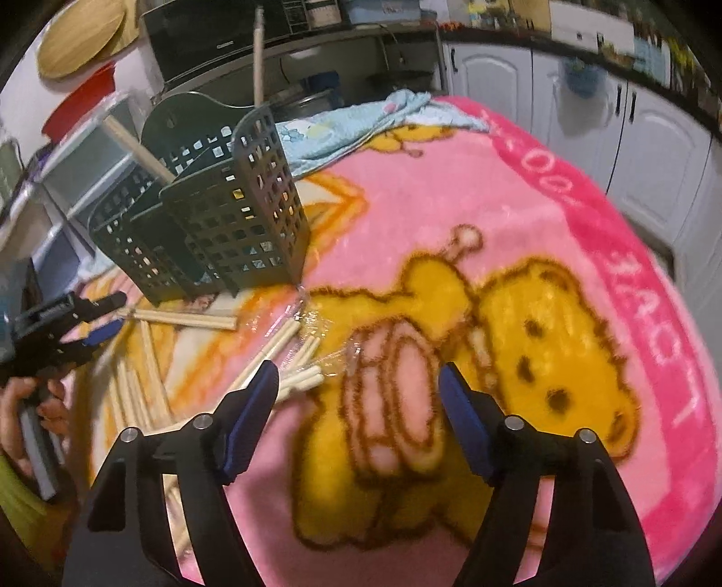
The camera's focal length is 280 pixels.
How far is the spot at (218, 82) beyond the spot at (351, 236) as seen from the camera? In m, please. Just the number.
0.499
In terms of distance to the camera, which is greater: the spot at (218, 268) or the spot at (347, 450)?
spot at (218, 268)
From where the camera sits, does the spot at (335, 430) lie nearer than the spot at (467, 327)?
Yep
